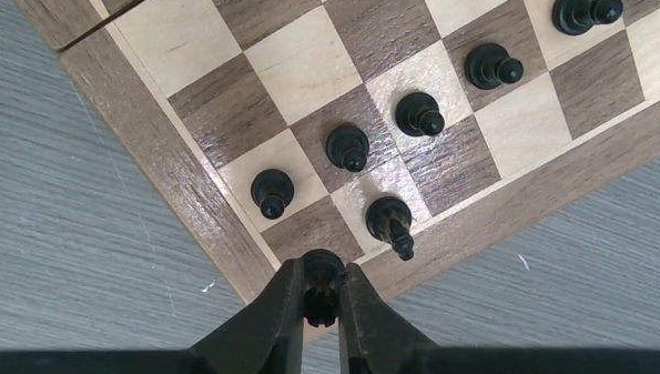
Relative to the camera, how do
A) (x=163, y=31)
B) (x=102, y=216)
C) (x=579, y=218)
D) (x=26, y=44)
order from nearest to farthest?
(x=163, y=31) < (x=26, y=44) < (x=102, y=216) < (x=579, y=218)

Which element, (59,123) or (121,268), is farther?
(121,268)

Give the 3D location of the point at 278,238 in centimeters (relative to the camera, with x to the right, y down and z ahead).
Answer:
(-2.0, 2.0, 18.5)

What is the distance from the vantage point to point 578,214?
225 millimetres

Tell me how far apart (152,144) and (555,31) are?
0.147 m

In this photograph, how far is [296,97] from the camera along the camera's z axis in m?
0.169

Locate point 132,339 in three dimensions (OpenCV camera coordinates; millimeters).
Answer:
(-93, 72, 222)

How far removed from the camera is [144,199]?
0.202m

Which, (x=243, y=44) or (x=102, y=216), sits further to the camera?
(x=102, y=216)

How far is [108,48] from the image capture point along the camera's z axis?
0.519 ft

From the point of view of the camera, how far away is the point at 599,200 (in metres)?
0.224

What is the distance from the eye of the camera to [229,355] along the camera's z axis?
0.246 feet

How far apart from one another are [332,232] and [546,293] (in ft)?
0.407

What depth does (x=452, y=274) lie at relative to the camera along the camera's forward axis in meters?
0.228

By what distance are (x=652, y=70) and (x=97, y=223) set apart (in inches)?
9.02

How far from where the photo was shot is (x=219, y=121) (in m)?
0.169

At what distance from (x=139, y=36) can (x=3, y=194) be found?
97mm

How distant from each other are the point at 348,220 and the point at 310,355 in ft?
0.288

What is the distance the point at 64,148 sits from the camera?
0.193 metres

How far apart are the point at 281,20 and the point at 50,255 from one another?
142 mm

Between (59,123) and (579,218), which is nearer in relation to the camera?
(59,123)

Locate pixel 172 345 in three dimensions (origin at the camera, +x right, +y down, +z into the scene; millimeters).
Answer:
(-75, 76, 225)

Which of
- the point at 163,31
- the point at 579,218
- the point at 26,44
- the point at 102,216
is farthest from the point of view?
the point at 579,218
